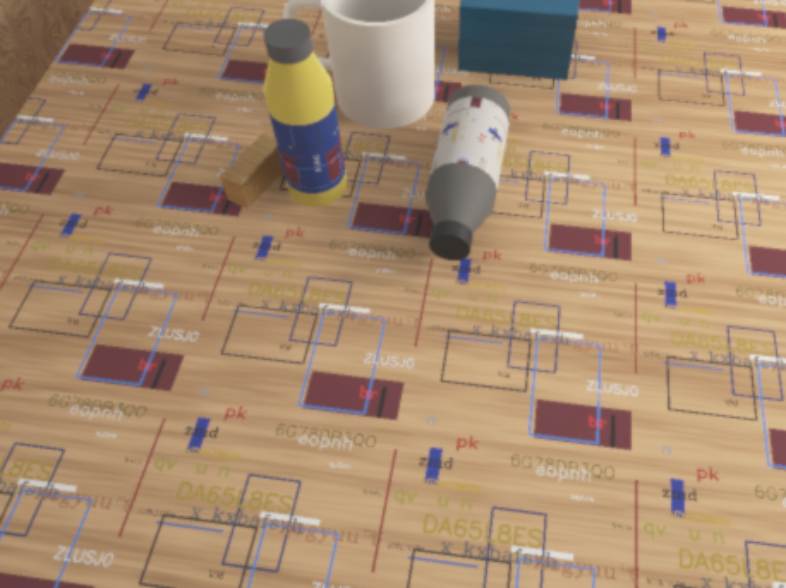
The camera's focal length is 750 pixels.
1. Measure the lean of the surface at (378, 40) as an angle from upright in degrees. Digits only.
1
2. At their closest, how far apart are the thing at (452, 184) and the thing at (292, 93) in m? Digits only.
0.068
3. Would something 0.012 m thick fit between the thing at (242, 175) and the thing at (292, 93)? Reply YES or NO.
NO
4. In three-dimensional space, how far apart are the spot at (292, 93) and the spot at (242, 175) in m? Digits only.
0.097
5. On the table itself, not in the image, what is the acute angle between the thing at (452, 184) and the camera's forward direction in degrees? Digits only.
17
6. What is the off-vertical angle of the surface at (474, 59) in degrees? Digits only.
0
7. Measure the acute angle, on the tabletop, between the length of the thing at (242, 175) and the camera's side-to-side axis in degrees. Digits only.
58
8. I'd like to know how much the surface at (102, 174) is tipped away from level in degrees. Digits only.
0
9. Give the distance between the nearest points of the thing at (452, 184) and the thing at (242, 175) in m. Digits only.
0.115
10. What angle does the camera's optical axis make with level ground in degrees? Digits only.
56
